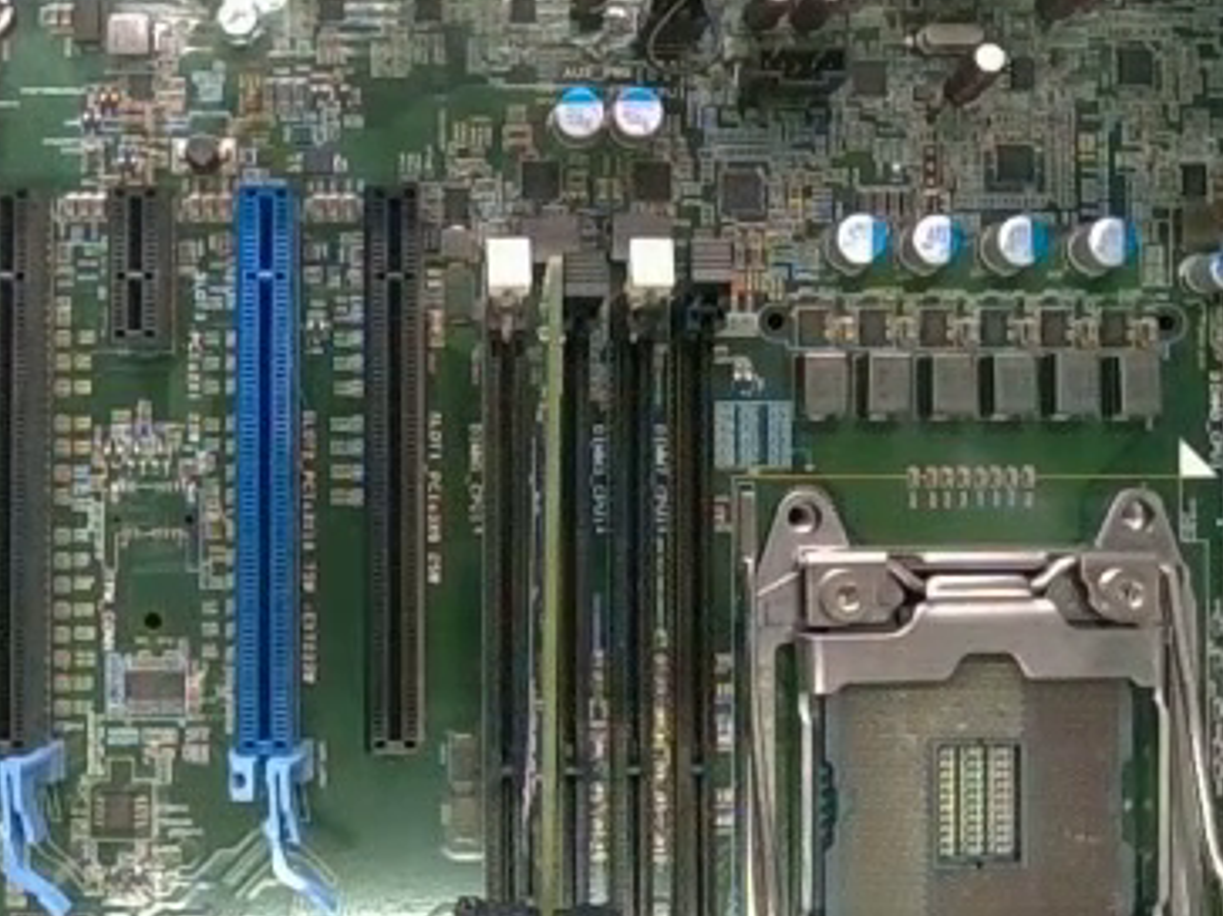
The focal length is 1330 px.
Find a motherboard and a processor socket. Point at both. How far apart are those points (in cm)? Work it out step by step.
Motherboard: pixel (341, 456), depth ≈ 22.0 cm
Processor socket: pixel (988, 873), depth ≈ 21.8 cm
Gap in the image plane ≈ 12.7 cm
Depth gap = 22.0 - 21.8 = 0.2 cm
Total distance = √(gap in the image plane² + depth gap²) = √(12.7² + 0.2²) = 12.7 cm
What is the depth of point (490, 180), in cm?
22.2
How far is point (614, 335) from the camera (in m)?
0.218
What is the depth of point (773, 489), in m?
0.221
